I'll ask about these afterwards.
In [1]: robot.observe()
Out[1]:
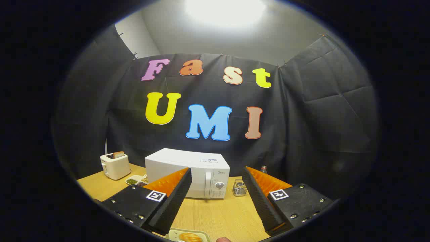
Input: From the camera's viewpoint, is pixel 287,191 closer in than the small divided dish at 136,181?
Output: Yes
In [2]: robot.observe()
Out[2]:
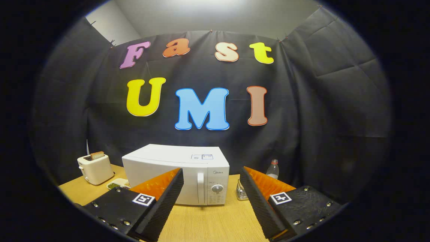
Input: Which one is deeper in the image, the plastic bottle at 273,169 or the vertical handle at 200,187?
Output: plastic bottle
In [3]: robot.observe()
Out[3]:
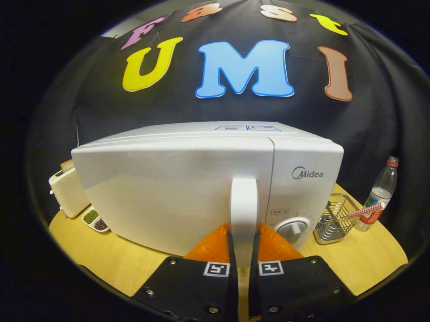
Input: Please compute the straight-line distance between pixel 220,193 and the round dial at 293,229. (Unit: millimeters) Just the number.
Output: 86
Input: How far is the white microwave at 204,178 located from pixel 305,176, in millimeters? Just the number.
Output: 83
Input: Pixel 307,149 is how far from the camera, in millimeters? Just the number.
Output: 94
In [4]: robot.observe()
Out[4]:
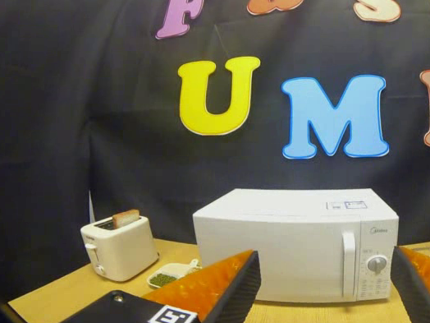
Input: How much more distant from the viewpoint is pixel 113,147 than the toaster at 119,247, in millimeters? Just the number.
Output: 444
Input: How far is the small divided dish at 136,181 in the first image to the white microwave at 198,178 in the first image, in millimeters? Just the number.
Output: 443
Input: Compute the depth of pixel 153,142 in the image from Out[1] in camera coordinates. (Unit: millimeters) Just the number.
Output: 777
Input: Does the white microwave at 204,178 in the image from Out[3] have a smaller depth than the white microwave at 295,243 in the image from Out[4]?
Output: Yes
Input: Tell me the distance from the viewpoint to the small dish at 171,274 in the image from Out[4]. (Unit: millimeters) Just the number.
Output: 688
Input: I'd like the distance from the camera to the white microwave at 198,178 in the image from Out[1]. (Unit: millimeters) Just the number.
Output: 425
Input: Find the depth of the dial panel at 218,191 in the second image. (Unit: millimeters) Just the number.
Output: 359
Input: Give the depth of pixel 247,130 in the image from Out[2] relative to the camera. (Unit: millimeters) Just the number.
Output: 777
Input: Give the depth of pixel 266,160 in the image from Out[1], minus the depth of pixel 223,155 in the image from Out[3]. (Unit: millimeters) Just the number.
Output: 710
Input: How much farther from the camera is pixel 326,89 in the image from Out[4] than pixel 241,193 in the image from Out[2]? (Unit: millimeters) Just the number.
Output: 348
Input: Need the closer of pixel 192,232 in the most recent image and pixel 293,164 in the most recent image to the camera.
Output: pixel 293,164 in the most recent image
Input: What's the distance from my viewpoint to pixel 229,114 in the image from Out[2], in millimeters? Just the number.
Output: 778
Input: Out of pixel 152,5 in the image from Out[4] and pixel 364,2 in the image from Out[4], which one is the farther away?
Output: pixel 152,5 in the image from Out[4]
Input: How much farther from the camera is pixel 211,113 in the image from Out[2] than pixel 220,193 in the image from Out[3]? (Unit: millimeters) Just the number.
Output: 652
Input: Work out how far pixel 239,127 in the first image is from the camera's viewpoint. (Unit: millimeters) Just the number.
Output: 867
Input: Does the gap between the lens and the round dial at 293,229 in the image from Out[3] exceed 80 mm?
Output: Yes
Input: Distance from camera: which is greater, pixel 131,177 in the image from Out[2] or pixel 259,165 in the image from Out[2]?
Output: pixel 259,165 in the image from Out[2]
